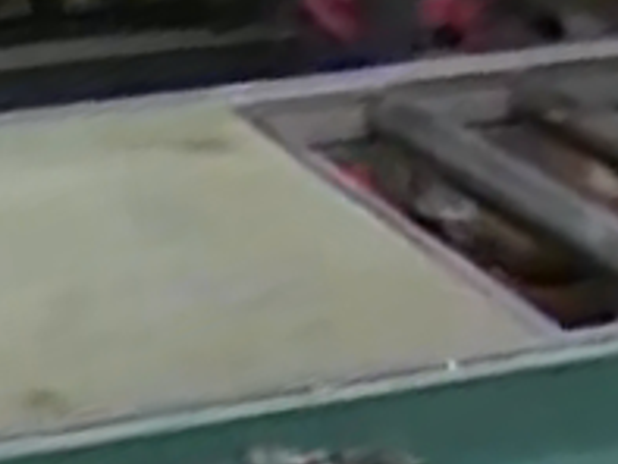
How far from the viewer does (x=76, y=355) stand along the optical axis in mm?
1197

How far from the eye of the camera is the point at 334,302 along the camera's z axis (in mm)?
1326

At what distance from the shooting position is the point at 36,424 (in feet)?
3.825

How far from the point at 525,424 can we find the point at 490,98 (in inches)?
31.81

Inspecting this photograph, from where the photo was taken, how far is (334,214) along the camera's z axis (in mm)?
1388

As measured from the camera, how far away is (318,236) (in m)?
1.364

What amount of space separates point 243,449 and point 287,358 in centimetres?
24.6

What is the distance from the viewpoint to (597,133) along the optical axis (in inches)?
70.06

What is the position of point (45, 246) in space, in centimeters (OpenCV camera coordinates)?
(-16.9, 0.9, 123.6)

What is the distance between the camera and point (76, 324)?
1216 mm

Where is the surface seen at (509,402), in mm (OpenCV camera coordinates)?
(119, 102, 1188)

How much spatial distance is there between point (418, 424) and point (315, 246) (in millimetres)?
221

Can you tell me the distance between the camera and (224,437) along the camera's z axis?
3.423 ft

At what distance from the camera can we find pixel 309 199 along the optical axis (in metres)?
1.387

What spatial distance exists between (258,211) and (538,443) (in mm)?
280

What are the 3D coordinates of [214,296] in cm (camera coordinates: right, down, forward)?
(-6.2, 4.2, 127.8)
